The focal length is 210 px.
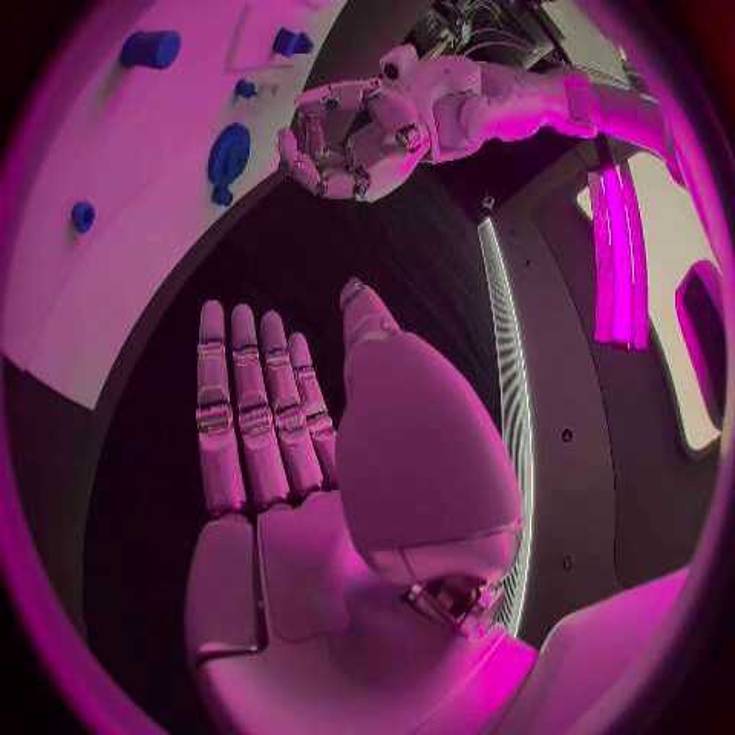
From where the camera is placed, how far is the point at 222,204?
175mm

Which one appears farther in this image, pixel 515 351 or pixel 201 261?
pixel 515 351

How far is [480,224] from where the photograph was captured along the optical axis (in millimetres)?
2525

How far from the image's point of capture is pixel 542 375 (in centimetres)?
141.0

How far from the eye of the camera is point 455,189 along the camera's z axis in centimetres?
221.1

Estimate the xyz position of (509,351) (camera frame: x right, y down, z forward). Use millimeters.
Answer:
(1530, -139, 1825)

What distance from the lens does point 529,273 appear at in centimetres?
169.9

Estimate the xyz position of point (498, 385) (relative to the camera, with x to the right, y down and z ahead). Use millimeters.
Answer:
(1410, 141, 1858)

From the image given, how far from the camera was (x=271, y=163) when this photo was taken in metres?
0.250

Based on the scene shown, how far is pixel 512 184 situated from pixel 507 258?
0.905m

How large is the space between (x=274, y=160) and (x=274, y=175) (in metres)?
0.053

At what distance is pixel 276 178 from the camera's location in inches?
12.39

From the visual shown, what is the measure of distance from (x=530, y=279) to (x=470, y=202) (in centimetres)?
129.8

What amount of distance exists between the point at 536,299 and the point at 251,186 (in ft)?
7.745

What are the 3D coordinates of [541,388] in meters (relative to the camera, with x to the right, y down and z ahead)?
(1.571, 0.141, 1.402)

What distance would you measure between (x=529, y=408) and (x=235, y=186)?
2.155 metres

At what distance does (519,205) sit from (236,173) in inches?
123.20

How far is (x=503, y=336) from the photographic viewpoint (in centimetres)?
193.3

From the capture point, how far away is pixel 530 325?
5.319ft
